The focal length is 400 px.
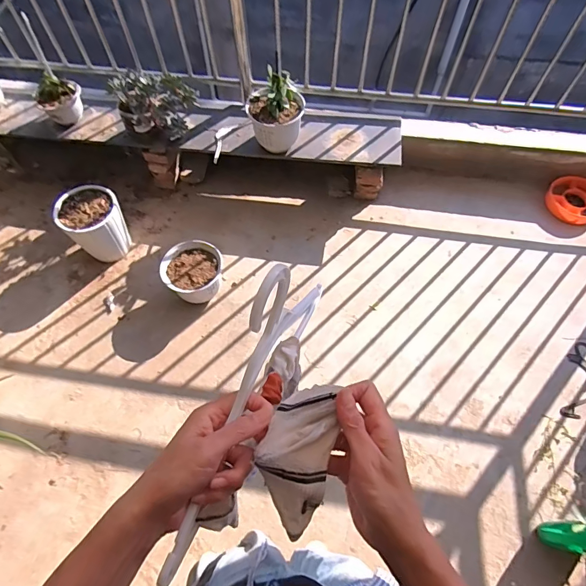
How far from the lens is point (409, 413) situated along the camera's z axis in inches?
56.44

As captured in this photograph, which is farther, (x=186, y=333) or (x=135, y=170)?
(x=135, y=170)

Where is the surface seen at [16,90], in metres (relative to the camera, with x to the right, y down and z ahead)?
(-1.343, -0.985, 1.922)

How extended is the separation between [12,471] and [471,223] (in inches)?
82.12

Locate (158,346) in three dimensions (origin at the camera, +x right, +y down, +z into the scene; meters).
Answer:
(-0.546, 0.218, 1.606)

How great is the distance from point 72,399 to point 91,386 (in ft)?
0.284

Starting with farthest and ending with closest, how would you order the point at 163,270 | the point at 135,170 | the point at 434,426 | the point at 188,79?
the point at 135,170 > the point at 188,79 > the point at 163,270 > the point at 434,426

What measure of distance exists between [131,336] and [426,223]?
1394 millimetres

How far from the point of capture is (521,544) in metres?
1.229

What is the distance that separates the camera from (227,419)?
358mm

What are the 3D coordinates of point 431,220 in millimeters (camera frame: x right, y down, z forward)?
(644, -337, 1841)

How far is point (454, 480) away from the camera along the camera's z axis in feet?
4.338

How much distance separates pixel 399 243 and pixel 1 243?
1.896 meters

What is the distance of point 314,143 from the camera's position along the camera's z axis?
5.526 feet

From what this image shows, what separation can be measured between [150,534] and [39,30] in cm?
222.4

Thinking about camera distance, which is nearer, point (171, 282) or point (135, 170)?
point (171, 282)

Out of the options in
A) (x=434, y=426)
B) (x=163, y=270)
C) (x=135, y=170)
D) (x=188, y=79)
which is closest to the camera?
(x=434, y=426)

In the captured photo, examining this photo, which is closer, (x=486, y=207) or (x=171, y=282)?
(x=171, y=282)

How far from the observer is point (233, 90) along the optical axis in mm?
1828

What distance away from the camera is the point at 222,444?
0.328 meters

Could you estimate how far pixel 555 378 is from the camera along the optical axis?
1.485m

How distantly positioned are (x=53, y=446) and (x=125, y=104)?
4.476 feet

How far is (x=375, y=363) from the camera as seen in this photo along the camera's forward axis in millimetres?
1512
